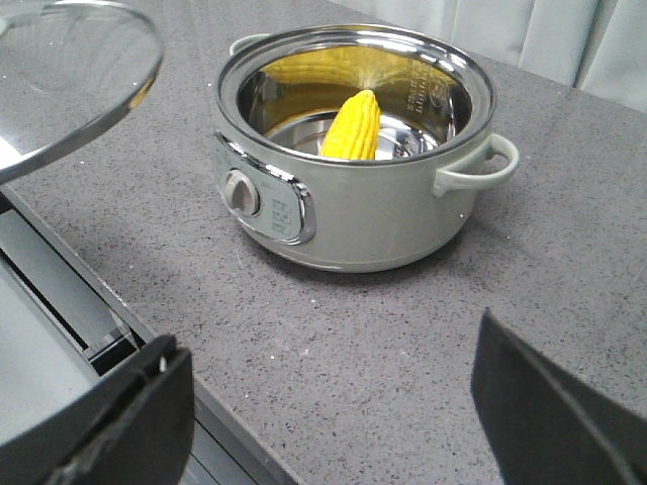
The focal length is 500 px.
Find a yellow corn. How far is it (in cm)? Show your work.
Location: (351, 136)
Opposite edges: (333, 121), (379, 127)
Apparent span = sqrt((379 - 333)^2 + (127 - 121)^2) = 46 px
Actual span: about 4.4 cm
Distance = focal length * actual span / apparent span = 500 * 4.4 / 46 = 47.8 cm
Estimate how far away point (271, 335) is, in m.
0.400
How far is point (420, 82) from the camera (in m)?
0.498
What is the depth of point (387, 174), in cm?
35.2
